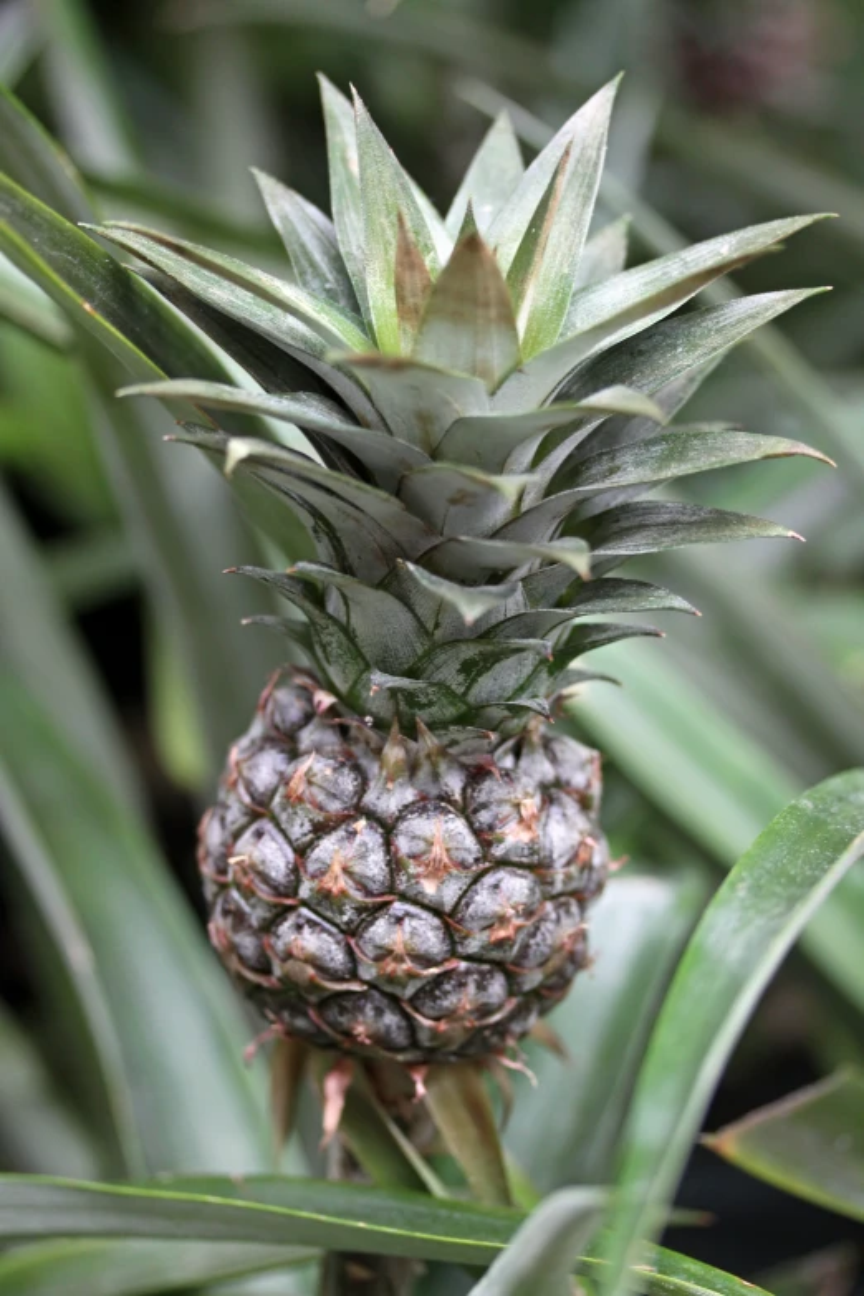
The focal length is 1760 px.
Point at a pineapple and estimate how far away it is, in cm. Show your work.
Position in the image: (444, 571)
Edges: (384, 1055), (497, 121)
Span in the image = sqrt((497 - 384)^2 + (1055 - 121)^2) = 941 px
Physical span: about 22.7 cm
Depth = focal length * physical span / span in the image = 1760 * 22.7 / 941 = 42.5 cm
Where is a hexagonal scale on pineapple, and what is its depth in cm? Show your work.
Position in the image: (346, 873)
Edges: (326, 916), (369, 820)
Span in the image = sqrt((369 - 326)^2 + (916 - 820)^2) = 105 px
Physical span: about 2.5 cm
Depth = focal length * physical span / span in the image = 1760 * 2.5 / 105 = 41.9 cm
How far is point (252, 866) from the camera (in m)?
0.43
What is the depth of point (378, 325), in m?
0.41
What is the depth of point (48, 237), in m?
0.42
